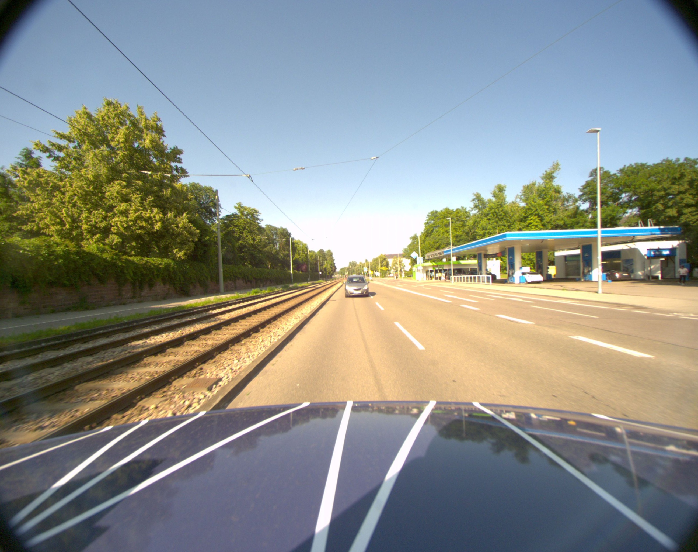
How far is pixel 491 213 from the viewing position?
6082cm

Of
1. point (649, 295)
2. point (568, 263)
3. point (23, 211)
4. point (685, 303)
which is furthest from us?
point (568, 263)

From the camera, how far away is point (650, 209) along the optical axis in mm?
34086

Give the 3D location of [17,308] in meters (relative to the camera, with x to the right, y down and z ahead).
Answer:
(-13.82, 1.23, 10.17)

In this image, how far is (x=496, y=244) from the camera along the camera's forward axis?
28165mm

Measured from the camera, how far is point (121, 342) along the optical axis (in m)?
7.34

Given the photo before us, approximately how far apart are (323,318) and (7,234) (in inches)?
973

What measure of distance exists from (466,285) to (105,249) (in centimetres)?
3241

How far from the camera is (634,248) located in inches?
1153

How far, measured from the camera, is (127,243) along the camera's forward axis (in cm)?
2033

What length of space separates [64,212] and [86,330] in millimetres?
13427

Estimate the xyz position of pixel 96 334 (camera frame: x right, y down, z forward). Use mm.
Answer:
(-8252, 1793, 7947)

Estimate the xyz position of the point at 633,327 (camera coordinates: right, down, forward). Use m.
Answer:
(8.35, 1.43, 7.24)

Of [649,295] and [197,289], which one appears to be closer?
[649,295]

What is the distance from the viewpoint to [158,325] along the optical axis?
9.58m

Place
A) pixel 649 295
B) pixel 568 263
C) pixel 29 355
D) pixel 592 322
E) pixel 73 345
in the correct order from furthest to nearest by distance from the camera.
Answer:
pixel 568 263, pixel 649 295, pixel 592 322, pixel 73 345, pixel 29 355

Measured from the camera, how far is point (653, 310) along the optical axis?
10.6 m

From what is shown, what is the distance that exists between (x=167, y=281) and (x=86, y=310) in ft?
20.7

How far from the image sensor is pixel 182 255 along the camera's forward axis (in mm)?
18933

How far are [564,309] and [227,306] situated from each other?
57.9 ft

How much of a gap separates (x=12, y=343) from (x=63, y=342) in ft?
2.92

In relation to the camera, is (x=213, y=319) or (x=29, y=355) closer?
(x=29, y=355)

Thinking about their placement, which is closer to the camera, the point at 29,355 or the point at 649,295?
the point at 29,355
